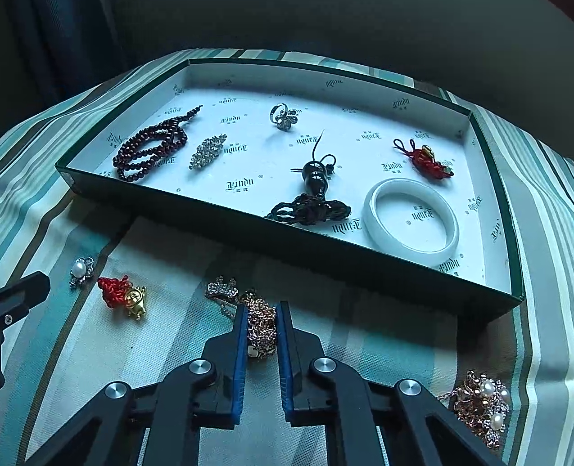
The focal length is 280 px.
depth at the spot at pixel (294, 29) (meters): 0.545
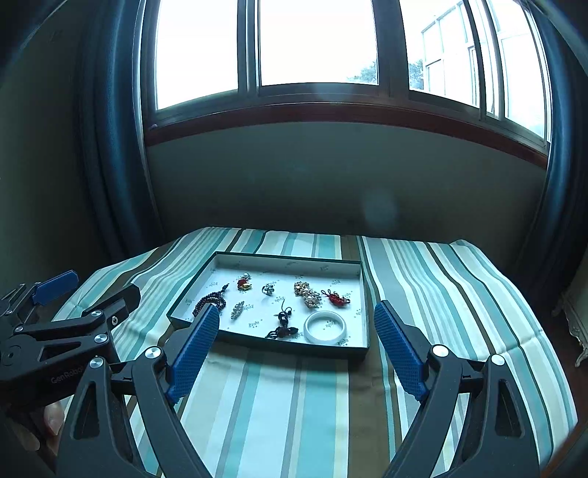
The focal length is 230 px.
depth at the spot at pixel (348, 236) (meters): 0.638
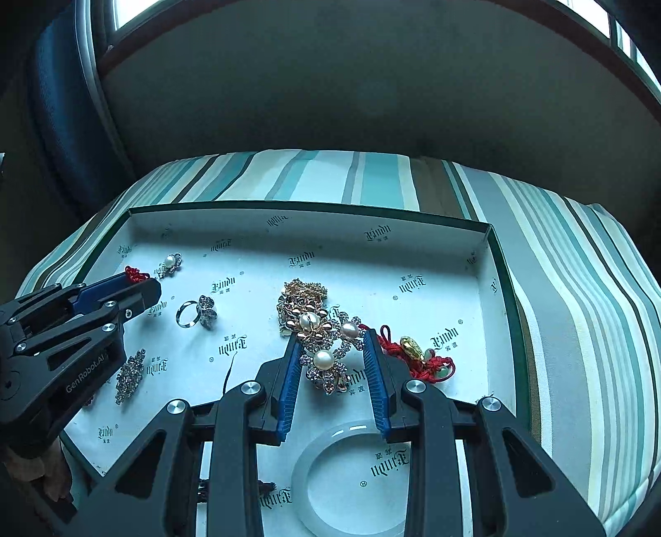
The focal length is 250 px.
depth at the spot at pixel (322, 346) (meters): 0.117
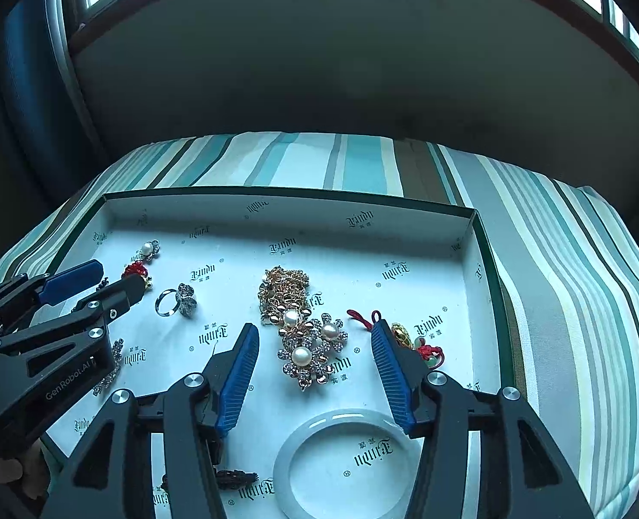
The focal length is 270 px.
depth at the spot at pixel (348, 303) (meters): 0.149
